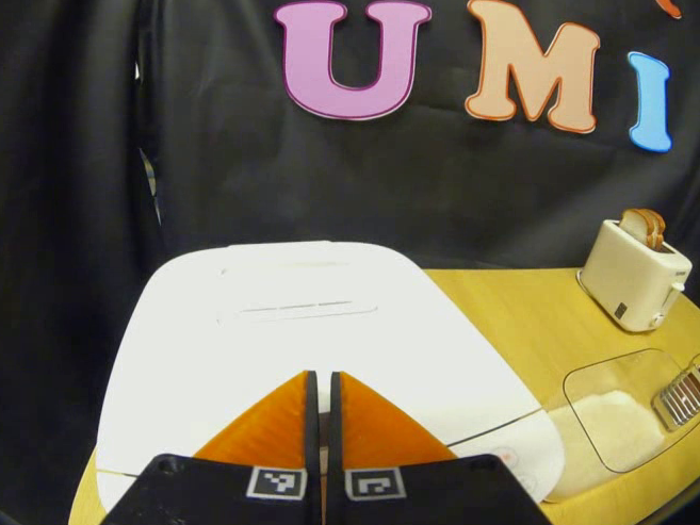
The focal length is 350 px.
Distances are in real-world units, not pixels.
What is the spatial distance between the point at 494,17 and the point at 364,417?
0.716 metres

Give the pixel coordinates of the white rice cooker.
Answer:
(286,322)

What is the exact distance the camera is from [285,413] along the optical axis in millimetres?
112

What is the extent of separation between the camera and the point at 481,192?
650mm

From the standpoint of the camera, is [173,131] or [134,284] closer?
[173,131]

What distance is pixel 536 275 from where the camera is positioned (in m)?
0.640

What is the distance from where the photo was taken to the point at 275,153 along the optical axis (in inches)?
23.93

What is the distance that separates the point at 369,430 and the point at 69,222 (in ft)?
2.038

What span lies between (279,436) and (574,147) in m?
0.766

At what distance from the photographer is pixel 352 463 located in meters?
0.083

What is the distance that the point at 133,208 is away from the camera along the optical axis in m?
0.566

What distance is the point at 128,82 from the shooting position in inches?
17.56

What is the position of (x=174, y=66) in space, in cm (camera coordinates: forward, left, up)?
(46.7, 32.2, 40.6)

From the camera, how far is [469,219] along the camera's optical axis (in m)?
0.686

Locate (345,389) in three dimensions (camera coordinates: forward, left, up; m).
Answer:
(0.133, 0.001, -0.060)

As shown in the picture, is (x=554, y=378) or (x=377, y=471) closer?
(x=377, y=471)

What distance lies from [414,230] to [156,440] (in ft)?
2.124
